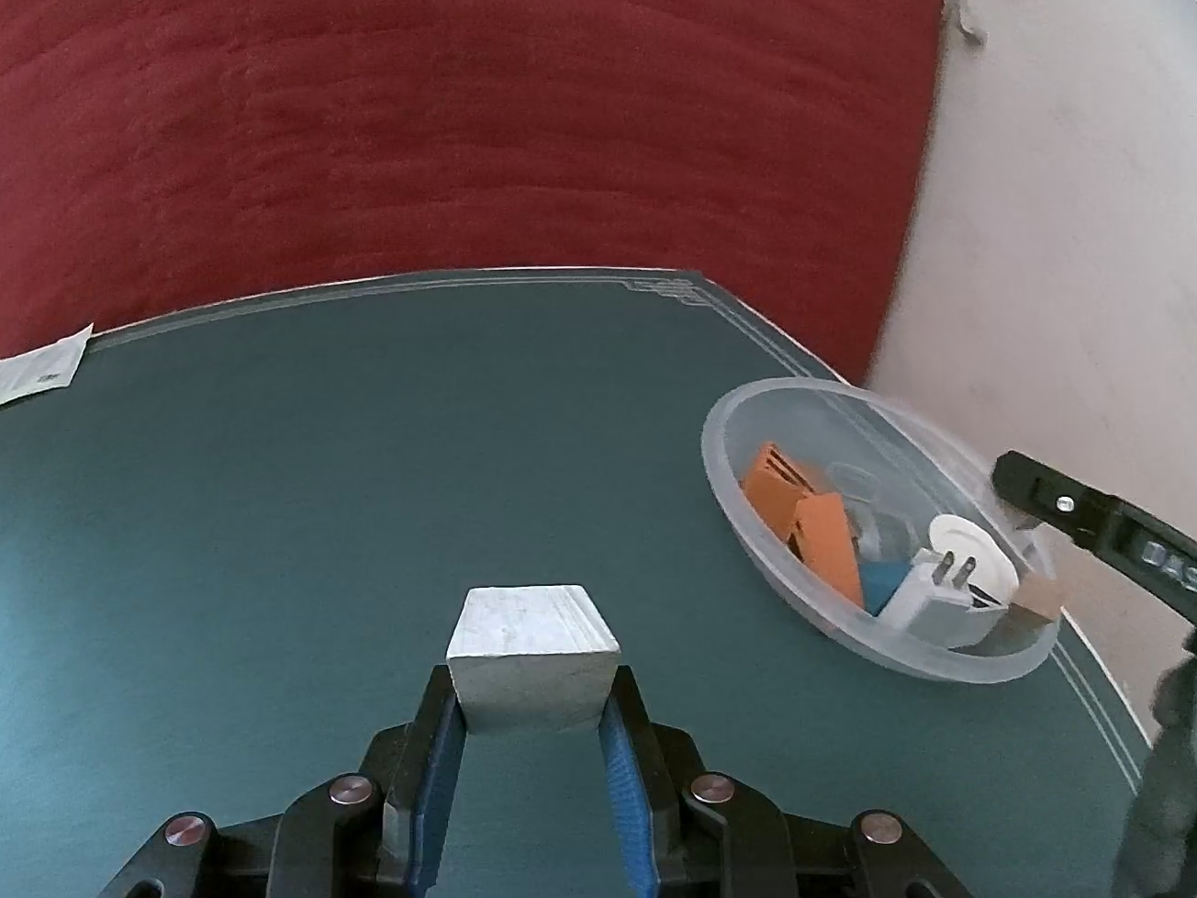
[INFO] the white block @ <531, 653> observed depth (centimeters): 10.0
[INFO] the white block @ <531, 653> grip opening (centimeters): 3.1
